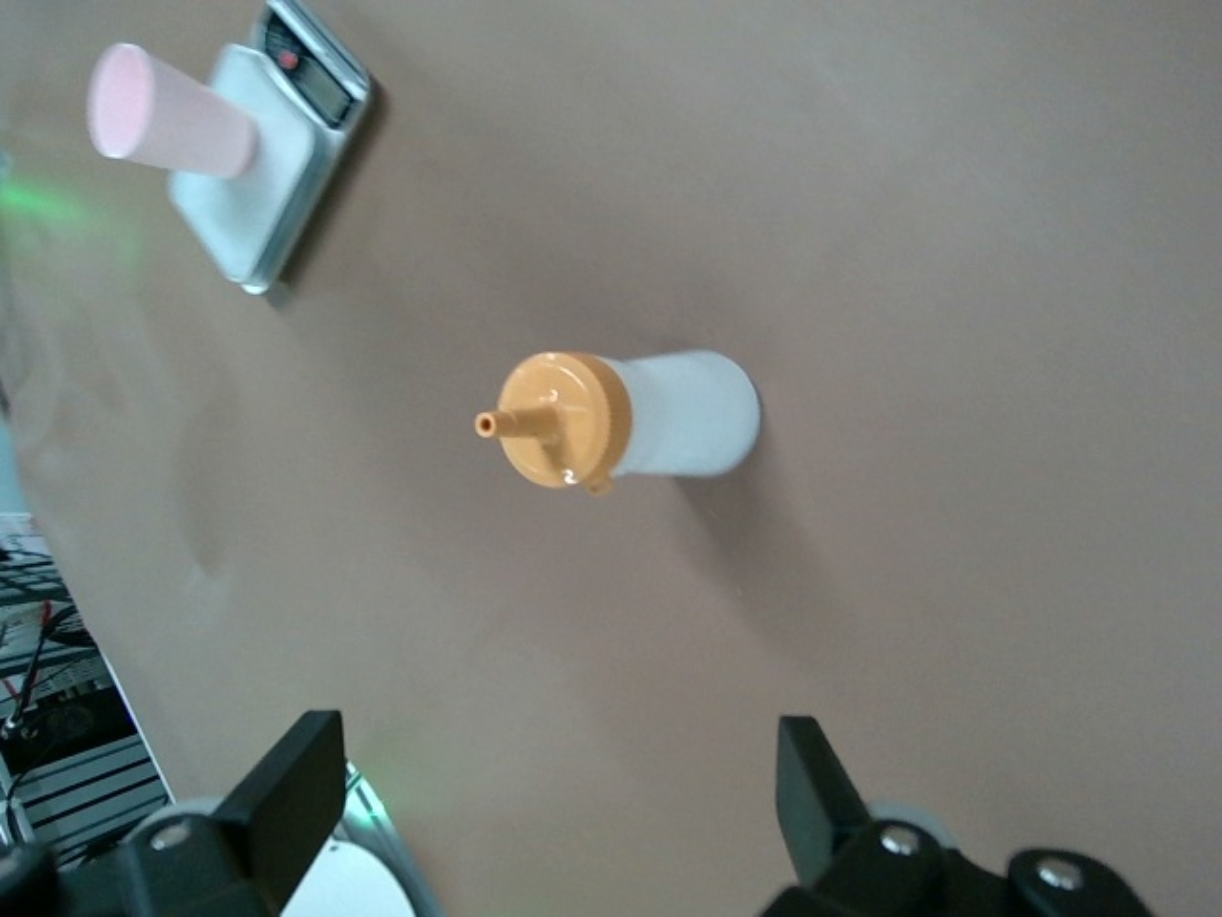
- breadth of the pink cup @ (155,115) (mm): 65
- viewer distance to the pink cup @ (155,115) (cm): 50.0
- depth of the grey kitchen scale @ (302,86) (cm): 56.3
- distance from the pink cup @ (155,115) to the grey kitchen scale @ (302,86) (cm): 11.0
